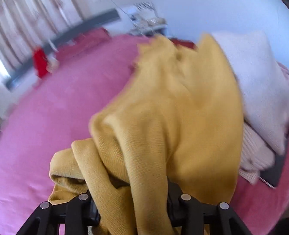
Check if the point at x=64, y=38 is closer to camera than the point at x=47, y=170. (yes/no)

no

Along the viewing direction, how far away is the point at x=138, y=222 in centimetres? Reply in plain English.

Close to 6cm.

Tell me the distance between the camera and the point at x=169, y=24. I need it in centimetres. Reply in plain English.

152cm.

What's the depth of the point at x=82, y=35 in this frame in centimetres? Reply in plain English.

Roughly 132cm from the viewpoint.

what's the real distance the point at x=67, y=206 to the point at x=82, y=35
I need it in centimetres. Reply in plain English.

Best guess: 182cm.

which is deeper the point at x=67, y=206 or the point at x=98, y=44
Reply in plain English.

That's the point at x=98, y=44.

How far is the point at x=64, y=38 away from the point at x=98, y=44 in centimetres? Reply in plain English.

Somewhere around 53cm.

Judging from the image, how far is the point at x=169, y=24 from the point at x=138, y=222 in centimetres? Reply in plain English.

Straight line: 204cm.

